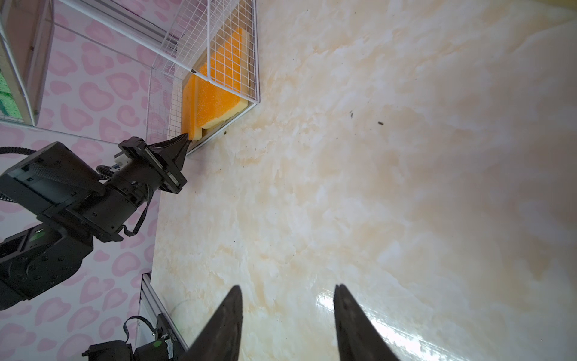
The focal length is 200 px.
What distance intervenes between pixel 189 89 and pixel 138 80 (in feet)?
1.15

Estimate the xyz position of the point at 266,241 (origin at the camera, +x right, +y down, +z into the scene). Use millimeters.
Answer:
(-28, 76, 274)

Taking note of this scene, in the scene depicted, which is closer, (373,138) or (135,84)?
(373,138)

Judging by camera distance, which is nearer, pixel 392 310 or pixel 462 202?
pixel 462 202

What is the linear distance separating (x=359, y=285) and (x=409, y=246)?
5.6 centimetres

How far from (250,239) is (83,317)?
67.2 cm

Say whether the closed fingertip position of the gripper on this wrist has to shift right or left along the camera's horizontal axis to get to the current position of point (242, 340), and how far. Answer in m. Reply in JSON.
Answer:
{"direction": "left", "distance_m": 0.063}

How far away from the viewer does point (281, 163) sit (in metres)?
0.27

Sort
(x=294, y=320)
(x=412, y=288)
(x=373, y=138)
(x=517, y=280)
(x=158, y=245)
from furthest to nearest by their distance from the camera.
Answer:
(x=158, y=245)
(x=294, y=320)
(x=373, y=138)
(x=412, y=288)
(x=517, y=280)

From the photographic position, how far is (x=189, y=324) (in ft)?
1.34

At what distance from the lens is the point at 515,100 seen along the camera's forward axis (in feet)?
0.41

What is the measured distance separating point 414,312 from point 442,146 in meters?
0.12

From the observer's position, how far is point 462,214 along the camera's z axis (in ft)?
0.46

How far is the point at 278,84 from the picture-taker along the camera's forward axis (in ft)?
0.93

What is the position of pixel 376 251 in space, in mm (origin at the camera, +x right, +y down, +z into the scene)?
(78, 57, 176)

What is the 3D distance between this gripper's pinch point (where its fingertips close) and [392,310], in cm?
12.1

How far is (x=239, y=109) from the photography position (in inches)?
12.40

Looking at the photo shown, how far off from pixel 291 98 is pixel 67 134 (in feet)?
2.14

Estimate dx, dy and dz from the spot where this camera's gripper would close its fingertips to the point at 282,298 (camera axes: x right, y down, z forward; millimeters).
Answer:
(-4, 83, 151)

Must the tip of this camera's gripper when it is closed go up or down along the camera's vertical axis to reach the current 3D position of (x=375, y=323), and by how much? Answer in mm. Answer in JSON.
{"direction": "down", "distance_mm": 62}

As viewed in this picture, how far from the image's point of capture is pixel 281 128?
271 mm

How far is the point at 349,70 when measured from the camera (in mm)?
208

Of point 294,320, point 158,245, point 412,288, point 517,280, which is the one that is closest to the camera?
point 517,280

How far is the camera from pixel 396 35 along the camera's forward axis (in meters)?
0.18

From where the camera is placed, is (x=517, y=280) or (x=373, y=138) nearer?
(x=517, y=280)

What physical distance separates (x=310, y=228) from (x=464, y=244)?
0.424 feet

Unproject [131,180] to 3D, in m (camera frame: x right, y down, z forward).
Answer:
(-0.236, -0.002, 0.308)
